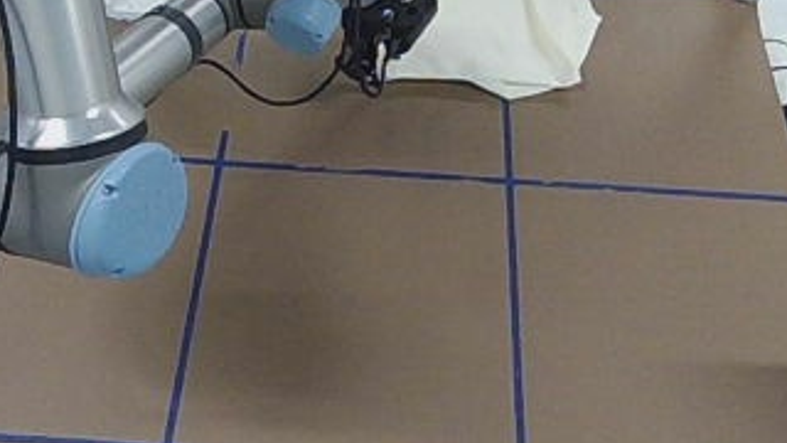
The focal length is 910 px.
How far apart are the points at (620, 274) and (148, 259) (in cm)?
65.4
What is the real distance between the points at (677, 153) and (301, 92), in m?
0.542
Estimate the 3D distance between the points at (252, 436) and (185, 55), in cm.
43.5
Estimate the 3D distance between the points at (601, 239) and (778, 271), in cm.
22.3
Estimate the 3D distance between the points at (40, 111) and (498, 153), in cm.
72.1
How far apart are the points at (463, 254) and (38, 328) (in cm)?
54.0
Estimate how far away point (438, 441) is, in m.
1.032
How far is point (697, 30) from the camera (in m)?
1.408
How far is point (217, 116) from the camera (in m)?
1.305
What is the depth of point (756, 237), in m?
1.188
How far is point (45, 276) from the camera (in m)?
1.155
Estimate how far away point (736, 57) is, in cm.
137.5
